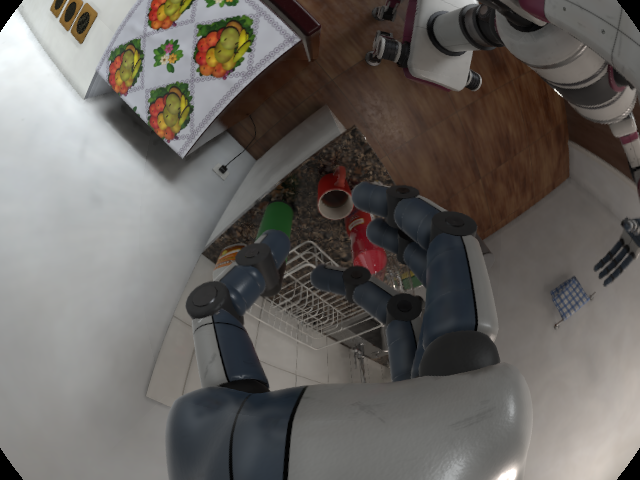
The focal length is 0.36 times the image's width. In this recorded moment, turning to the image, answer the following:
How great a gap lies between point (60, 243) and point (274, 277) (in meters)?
0.630

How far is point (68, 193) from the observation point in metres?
0.346

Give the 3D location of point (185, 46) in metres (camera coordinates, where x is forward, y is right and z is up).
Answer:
(0.382, -0.359, 0.516)

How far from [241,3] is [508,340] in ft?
7.460

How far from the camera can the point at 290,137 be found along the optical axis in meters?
1.085

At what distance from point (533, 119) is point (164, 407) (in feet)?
8.568

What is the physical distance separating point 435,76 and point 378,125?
0.651 meters

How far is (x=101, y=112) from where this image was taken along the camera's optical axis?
0.498m

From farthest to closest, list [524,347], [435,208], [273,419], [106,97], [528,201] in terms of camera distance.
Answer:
[528,201], [524,347], [106,97], [435,208], [273,419]

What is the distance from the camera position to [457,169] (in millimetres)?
1446

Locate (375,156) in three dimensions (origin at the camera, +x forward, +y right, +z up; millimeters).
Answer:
(520, 134, 202)

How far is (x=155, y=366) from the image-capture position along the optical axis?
39.1 cm

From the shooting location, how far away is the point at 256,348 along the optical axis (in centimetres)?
68.9

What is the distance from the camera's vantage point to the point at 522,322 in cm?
119.3

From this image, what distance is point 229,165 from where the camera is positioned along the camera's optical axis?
1.124 meters

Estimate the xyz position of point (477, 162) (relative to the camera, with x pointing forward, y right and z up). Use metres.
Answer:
(1.397, 1.199, 0.590)

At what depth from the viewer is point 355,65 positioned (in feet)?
3.431

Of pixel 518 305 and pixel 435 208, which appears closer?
pixel 435 208

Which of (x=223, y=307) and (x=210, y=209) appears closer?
(x=223, y=307)

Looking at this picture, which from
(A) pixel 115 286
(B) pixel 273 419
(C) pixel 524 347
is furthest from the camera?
(C) pixel 524 347

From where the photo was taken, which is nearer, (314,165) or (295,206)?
(314,165)

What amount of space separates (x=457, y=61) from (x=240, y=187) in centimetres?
112.5

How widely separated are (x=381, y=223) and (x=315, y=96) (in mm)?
1338
